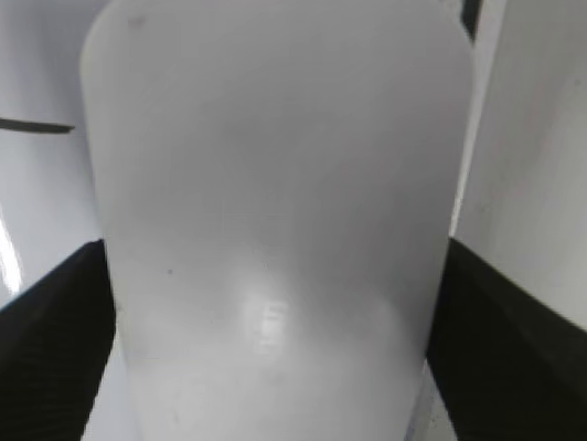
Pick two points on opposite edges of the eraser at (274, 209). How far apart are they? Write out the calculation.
True span ≈ 6.0 cm
Opposite edges: (99, 209), (450, 209)
Span in the image = 450 - 99 = 351 px
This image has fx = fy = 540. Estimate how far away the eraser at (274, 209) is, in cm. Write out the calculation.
Depth = focal length · true span / span in the image = 540 · 6.0 / 351 = 9.2 cm
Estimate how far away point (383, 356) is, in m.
0.107
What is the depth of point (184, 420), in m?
0.116
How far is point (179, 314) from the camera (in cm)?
10.1
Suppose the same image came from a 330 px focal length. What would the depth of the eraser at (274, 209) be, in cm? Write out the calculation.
Depth = focal length · true span / span in the image = 330 · 6.0 / 351 = 5.6 cm
